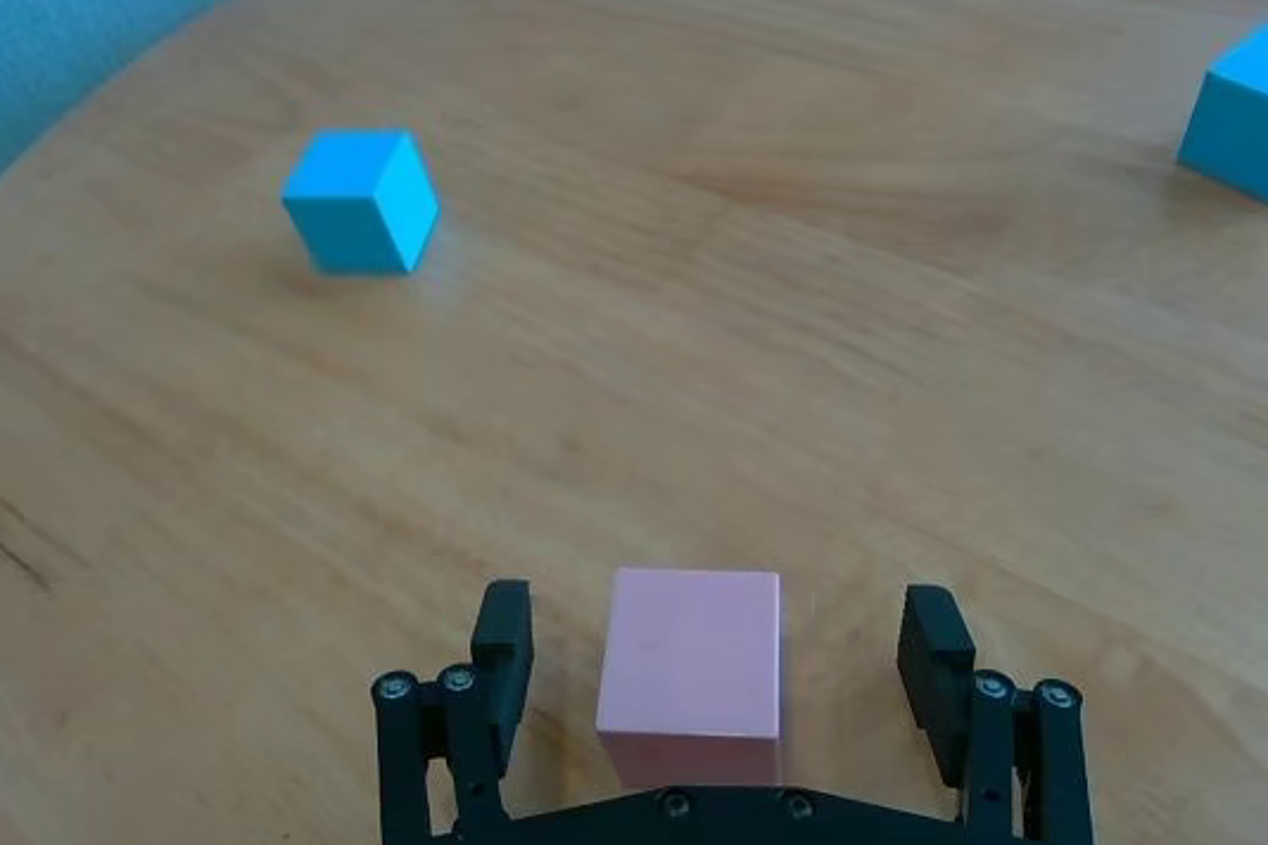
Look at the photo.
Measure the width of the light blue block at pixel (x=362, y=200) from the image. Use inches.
1.8

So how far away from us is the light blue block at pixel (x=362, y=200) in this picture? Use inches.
10.1

